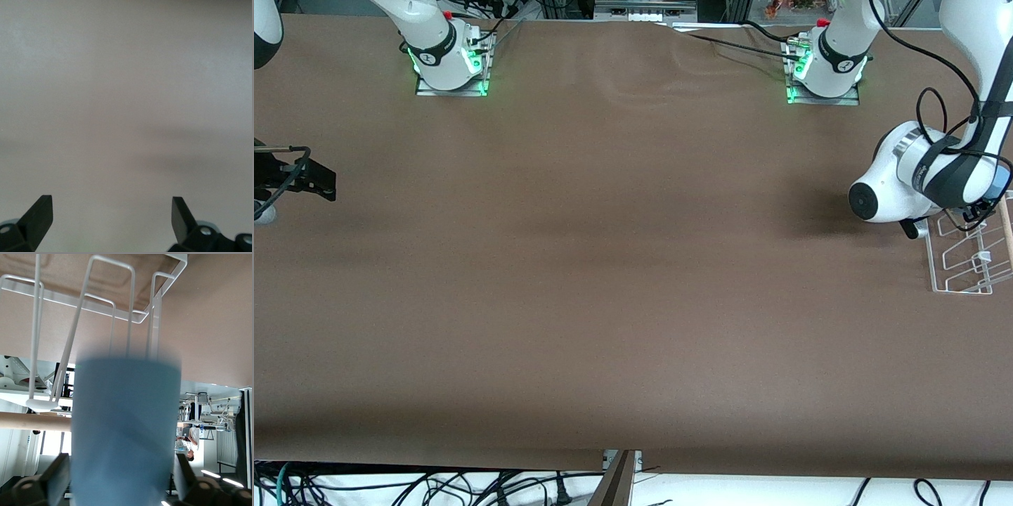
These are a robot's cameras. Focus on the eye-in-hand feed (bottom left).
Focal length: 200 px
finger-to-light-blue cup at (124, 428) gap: 7.0 centimetres
